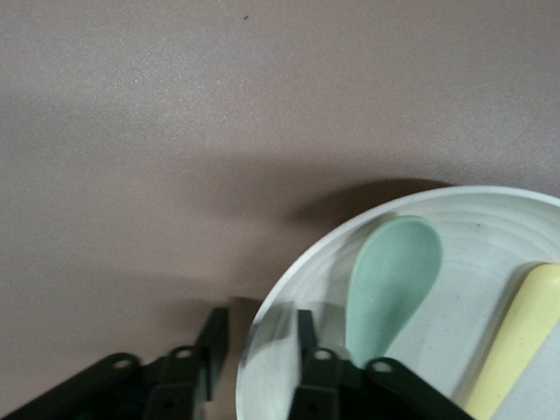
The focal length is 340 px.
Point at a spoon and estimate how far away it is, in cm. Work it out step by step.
Pixel: (393, 280)
Endpoints: (344, 345), (427, 221)
Span in pixels = sqrt((427 - 344)^2 + (345 - 221)^2) = 149 px
Physical span: about 7.0 cm
Depth = focal length * physical span / span in pixels = 340 * 7.0 / 149 = 16.0 cm
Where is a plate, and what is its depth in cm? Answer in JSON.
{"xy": [472, 263], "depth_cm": 16.4}
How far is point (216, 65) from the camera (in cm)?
14.6
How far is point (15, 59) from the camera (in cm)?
14.3
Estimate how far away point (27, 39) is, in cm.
14.2
